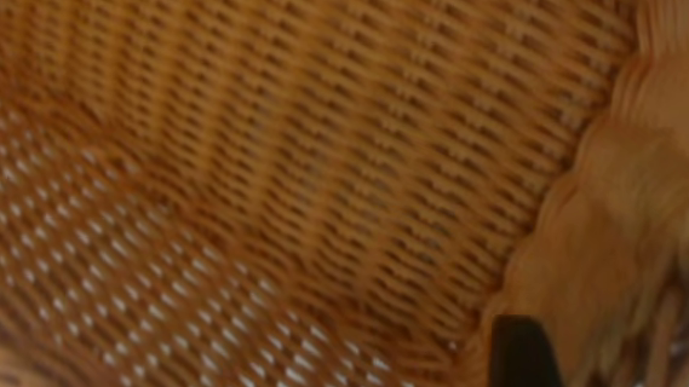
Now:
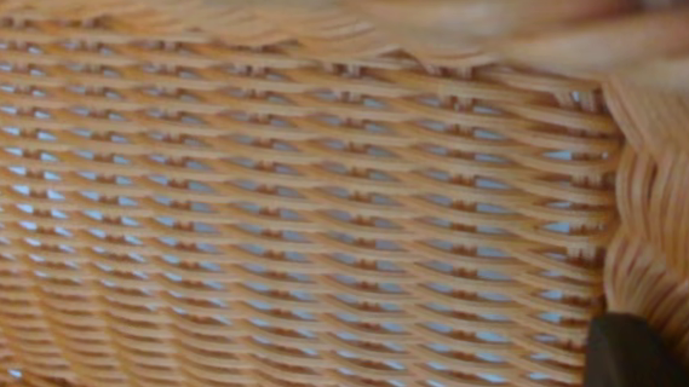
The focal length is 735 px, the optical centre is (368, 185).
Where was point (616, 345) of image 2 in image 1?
on the gripper
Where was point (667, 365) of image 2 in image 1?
on the gripper
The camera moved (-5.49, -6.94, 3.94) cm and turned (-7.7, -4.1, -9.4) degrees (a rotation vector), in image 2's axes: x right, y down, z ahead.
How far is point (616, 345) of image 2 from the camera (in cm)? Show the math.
Same point in image 1: it moves with the camera, so can't triangulate
Depth by eye ≈ 11.2 cm
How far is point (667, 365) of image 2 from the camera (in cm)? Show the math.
Same point in image 1: it moves with the camera, so can't triangulate
Depth by eye ≈ 10.6 cm
